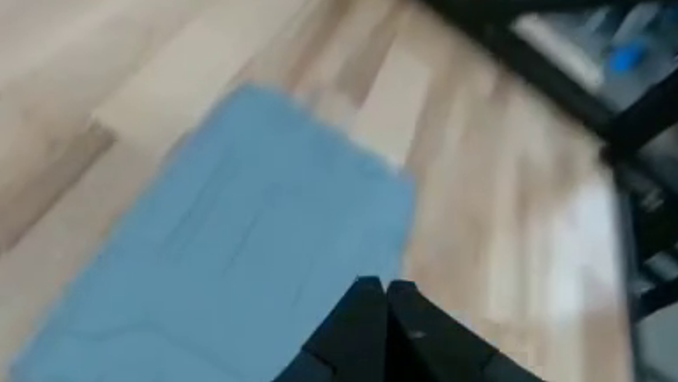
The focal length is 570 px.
Input: Tell me: the surface at (562, 94) or the surface at (475, 297), which is nearer the camera? Reply in plain English.
Output: The surface at (475, 297), by the look of it.
Input: Compute the norm of the vector from the surface at (255, 168) to the surface at (276, 27). Give it in centimetres. Reply in plain English.
Output: Close to 16.9 cm.
Input: Depth-wise, which is further back, the surface at (276, 27) or the surface at (290, 138)? Reply in plain English.
Output: The surface at (276, 27), it's more distant.
Input: Give me the direct distance from the surface at (203, 50) to the surface at (562, 94). Give it in centimetres. Reply in plain English.
Output: Best guess: 40.7 cm.
Input: What's the depth to the surface at (203, 50)? Give it in centimetres. Reply in plain English.
Output: Maybe 38.3 cm.
Input: What distance is the surface at (256, 59) from the camera at? Give it in centimetres. Reply in plain English.
Output: 40.7 cm.
Input: What's the depth of the surface at (255, 168) in this frame? Give it in centimetres. Reply in plain English.
Output: Maybe 31.6 cm.
